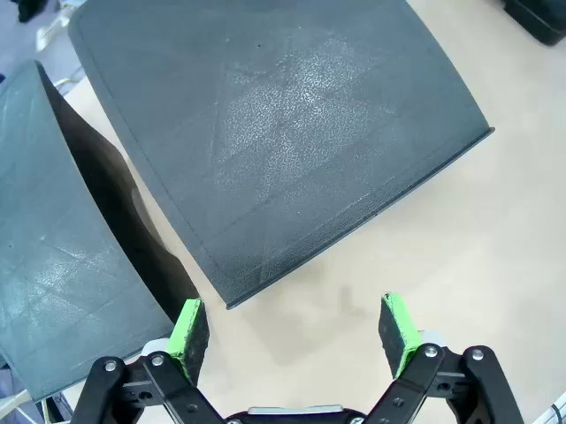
Operator: whether the surface at (327, 44) is farther from the viewer than the surface at (378, 228)
Robot: No
Operator: From the camera, how far is the surface at (26, 309) (centimetres)? Just the number.
Robot: 19
Operator: Could you estimate how far the surface at (531, 184) is from the camera (centimetres)? Just the number.
Robot: 22
Operator: the surface at (314, 11) or the surface at (525, 25) nearer to camera
Robot: surface at (314, 11)
Operator: What is the true 3D distance from the surface at (327, 44) to the surface at (26, 309) (centimetres)? Just the number.
Robot: 30
Operator: What's the depth to the surface at (445, 56) (centimetres)? Just the number.
Robot: 17
Operator: Say how far the surface at (314, 11) is from the surface at (531, 184). Use centimetres. Just the number.
Robot: 23
